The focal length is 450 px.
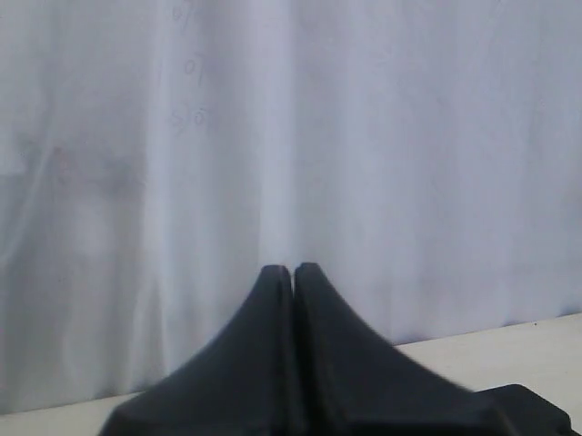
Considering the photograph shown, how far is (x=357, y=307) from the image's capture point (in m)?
0.776

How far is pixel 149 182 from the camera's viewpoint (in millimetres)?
604

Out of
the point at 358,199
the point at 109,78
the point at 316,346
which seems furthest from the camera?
the point at 358,199

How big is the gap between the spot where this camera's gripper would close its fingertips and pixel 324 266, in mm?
623

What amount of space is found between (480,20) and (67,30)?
0.620 m

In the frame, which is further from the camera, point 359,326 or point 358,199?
point 358,199

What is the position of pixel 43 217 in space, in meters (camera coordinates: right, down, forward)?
(-0.309, 0.025, 0.567)

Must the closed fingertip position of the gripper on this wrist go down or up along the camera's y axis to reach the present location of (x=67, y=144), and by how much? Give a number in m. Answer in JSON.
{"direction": "up", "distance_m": 0.098}

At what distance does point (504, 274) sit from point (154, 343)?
2.149 ft

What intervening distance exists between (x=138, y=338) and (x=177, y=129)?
11.75 inches

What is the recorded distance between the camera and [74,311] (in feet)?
1.964

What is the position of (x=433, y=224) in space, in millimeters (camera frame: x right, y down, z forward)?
(255, 48, 795)

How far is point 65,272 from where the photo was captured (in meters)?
0.586

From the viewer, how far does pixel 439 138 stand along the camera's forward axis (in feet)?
2.498

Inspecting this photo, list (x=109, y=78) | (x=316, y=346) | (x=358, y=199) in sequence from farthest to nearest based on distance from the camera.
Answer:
(x=358, y=199) → (x=109, y=78) → (x=316, y=346)

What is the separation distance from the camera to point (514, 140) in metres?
0.815

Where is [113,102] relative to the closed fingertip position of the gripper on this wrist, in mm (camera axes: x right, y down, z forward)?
(-225, -153, 453)

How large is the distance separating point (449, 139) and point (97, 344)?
0.633 metres

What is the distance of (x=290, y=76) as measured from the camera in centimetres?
65.1

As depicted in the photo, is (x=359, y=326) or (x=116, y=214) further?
(x=116, y=214)

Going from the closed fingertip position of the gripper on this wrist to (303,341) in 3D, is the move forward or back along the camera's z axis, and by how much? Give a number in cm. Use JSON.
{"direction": "back", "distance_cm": 2.7}

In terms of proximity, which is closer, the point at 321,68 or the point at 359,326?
the point at 359,326

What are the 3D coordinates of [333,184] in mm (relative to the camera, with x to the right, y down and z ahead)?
(70, -21, 710)

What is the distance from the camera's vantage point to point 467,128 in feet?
2.547

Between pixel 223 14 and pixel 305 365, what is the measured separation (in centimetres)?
59.1

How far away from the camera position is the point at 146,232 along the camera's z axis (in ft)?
2.010

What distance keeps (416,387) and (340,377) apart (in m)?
0.010
